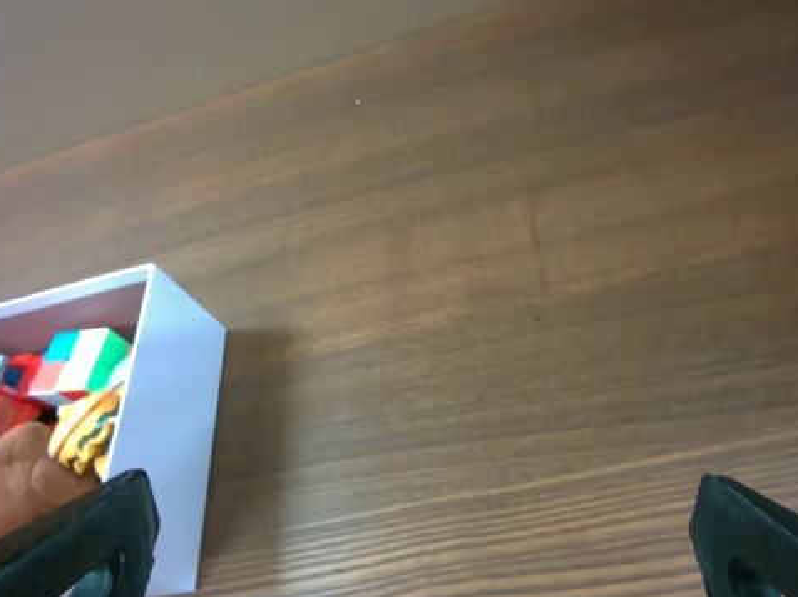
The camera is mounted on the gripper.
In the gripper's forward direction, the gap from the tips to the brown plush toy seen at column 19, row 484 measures 6.3 inches.
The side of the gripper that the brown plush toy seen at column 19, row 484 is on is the left.
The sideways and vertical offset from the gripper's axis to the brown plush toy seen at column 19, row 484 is 9.2 inches left and 6.0 inches down.
